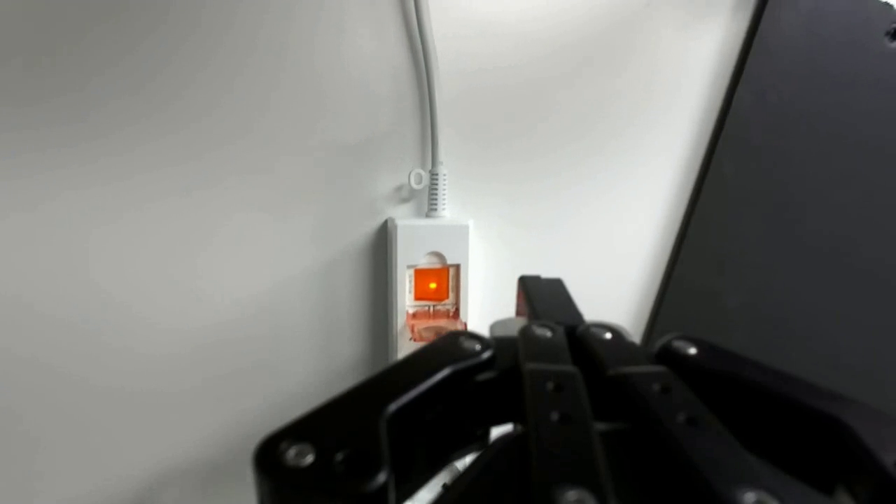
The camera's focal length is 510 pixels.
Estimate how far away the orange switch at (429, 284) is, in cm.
32.1
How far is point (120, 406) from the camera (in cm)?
31.2
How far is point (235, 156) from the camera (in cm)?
30.6
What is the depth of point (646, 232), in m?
0.375
